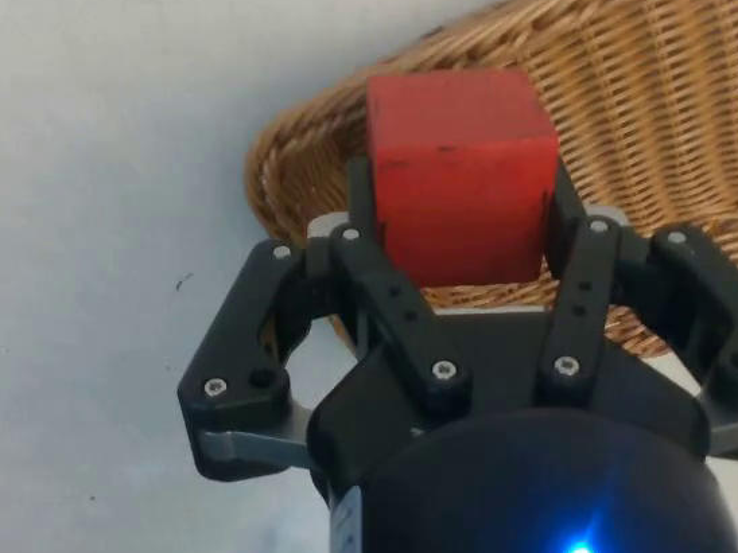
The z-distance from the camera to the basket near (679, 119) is 36.3 cm.
